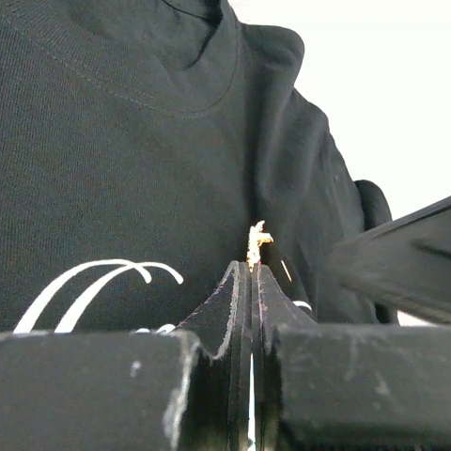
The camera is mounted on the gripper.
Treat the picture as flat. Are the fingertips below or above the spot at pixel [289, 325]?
In the picture, the fingertips are above the spot at pixel [289, 325].

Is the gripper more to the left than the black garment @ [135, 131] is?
No.

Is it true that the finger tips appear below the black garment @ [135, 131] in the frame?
Yes.

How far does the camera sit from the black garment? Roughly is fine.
Estimated at 14 cm.

